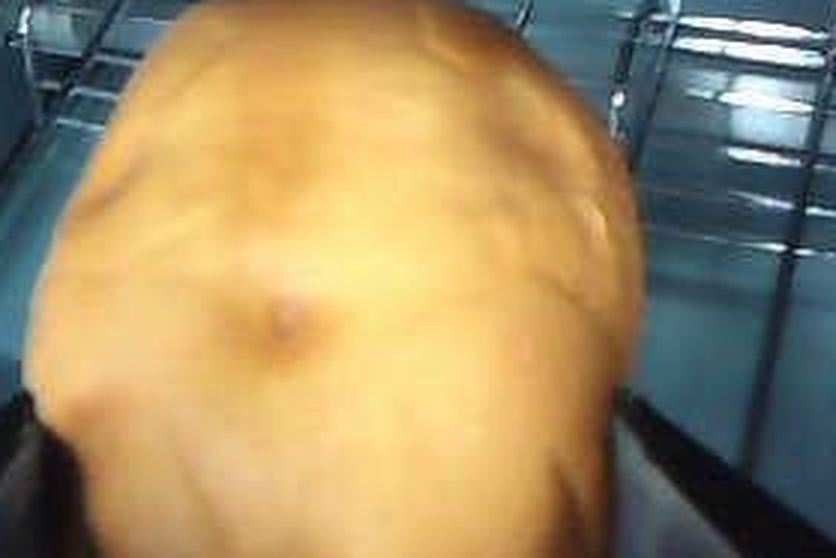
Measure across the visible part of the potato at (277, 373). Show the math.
Actual span ≈ 5.3 cm
Edge pixels: (24, 342), (610, 415)
Span in the image = sqrt((610 - 24)^2 + (415 - 342)^2) = 591 px
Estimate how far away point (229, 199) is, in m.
0.114
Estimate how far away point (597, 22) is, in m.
0.263
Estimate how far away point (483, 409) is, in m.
0.109
